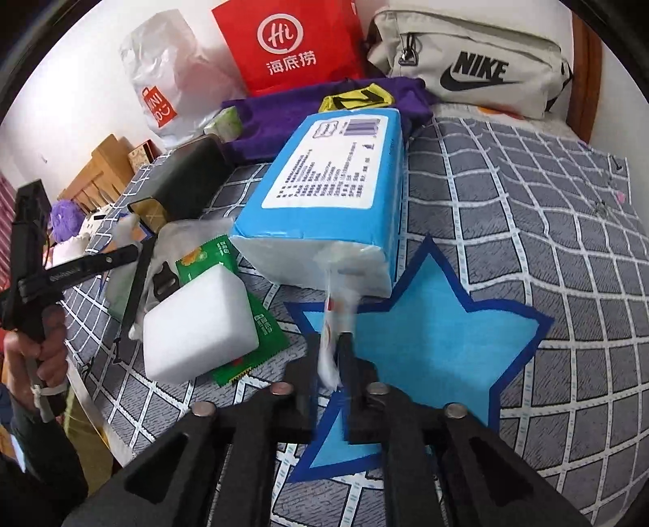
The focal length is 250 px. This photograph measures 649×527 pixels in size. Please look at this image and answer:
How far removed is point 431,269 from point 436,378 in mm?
71

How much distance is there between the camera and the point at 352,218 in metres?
0.118

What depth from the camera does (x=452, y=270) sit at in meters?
0.150

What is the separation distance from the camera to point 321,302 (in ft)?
0.528

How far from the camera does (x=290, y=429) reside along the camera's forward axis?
0.197ft

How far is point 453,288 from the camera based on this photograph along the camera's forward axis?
0.467 ft

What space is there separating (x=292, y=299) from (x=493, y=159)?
227mm

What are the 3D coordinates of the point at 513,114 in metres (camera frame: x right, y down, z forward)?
(0.302, -0.266, 0.260)

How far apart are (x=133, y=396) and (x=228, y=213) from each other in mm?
203

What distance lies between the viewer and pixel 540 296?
11.5 cm

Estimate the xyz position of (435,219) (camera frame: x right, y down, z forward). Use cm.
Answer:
(8.1, -4.3, 17.6)

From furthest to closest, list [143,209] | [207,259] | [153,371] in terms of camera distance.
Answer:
[143,209] → [207,259] → [153,371]

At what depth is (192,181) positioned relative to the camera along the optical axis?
234mm

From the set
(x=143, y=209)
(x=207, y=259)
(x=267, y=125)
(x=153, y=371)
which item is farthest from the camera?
(x=267, y=125)

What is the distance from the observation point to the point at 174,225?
0.716 ft

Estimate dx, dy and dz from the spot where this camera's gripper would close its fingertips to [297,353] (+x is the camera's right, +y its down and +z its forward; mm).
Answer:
(-20, 10, 14)

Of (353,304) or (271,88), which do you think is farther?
(271,88)

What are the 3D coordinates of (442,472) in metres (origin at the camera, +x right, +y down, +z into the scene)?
(0.029, 0.051, 0.045)

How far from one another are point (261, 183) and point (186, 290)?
3.31 inches

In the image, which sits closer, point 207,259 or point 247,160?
point 207,259

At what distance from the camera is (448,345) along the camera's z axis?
0.404 feet

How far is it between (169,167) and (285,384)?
280 mm

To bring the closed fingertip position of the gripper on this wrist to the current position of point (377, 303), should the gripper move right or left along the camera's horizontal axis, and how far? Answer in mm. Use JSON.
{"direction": "right", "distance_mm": 28}

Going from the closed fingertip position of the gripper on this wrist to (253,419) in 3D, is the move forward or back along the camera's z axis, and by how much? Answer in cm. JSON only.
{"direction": "back", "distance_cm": 7.2}

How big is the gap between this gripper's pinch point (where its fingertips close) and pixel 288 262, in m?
0.053

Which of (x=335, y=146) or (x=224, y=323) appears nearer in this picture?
(x=224, y=323)

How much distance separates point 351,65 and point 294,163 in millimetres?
327
